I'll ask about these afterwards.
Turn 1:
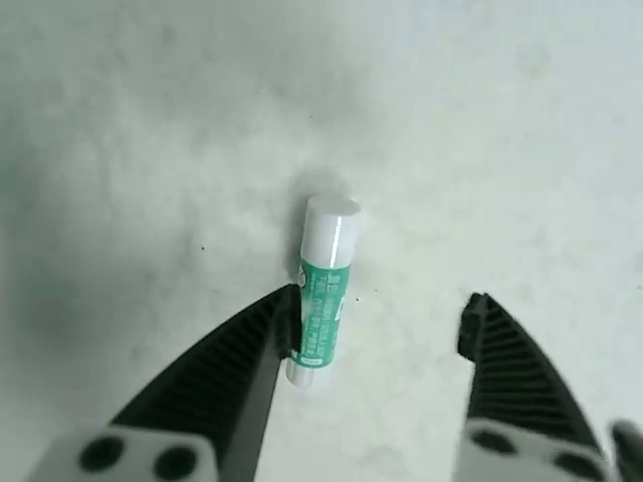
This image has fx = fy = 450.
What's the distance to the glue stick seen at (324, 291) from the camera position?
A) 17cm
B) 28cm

A

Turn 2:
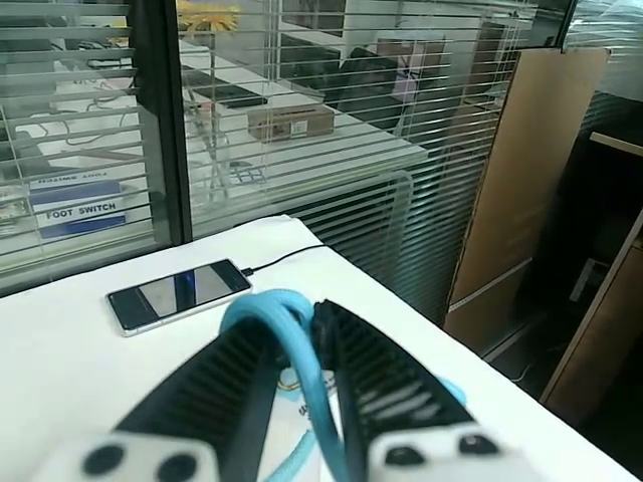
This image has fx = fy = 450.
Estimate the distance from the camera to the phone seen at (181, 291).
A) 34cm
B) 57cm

B

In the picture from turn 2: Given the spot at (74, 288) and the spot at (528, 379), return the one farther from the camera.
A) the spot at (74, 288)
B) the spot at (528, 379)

B

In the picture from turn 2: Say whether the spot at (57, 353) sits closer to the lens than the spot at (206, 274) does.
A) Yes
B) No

A

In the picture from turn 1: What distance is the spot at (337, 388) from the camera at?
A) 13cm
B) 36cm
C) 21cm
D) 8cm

C

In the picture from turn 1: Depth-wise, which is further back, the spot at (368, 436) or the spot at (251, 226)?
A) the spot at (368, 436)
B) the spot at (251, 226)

A

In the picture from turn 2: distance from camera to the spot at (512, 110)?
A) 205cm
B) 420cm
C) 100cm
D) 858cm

C

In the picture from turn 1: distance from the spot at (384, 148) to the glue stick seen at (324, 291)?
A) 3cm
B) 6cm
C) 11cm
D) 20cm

B

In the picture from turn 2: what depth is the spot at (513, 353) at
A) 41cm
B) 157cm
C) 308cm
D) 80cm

B

